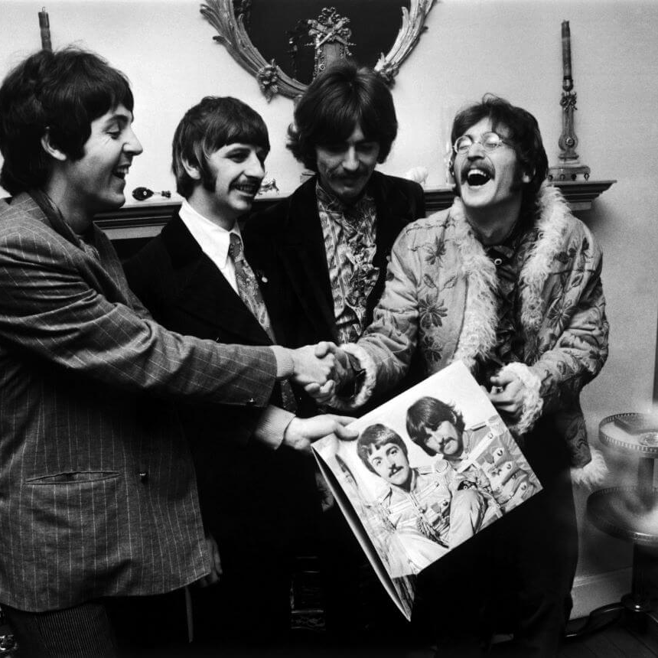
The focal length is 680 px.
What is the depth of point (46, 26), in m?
1.507
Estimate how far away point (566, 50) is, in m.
1.886
